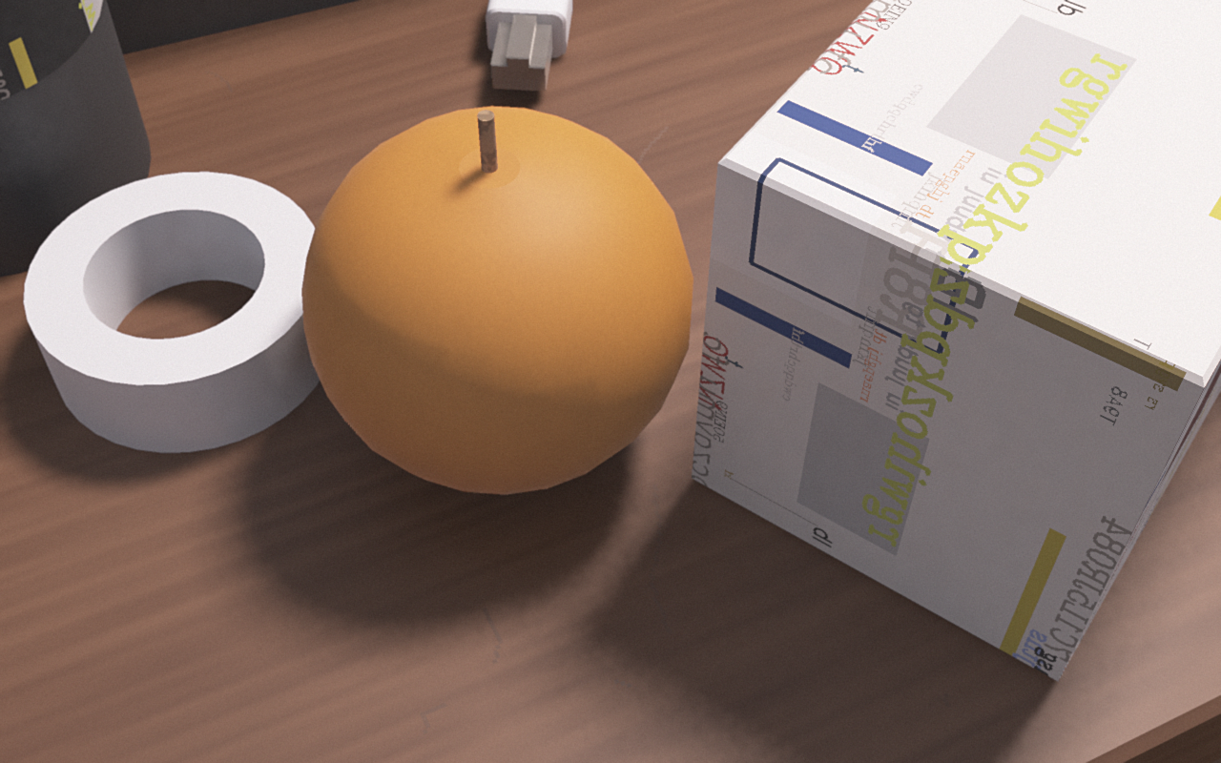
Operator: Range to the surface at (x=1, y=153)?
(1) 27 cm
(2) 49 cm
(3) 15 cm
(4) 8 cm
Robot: (1) 27 cm
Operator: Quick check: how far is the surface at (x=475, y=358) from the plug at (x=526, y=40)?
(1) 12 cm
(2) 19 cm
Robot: (1) 12 cm
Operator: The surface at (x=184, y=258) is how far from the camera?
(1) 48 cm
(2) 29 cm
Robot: (2) 29 cm
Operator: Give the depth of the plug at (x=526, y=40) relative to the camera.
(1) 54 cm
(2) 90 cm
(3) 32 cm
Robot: (3) 32 cm
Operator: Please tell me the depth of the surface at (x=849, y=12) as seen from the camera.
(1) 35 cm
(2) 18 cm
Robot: (1) 35 cm
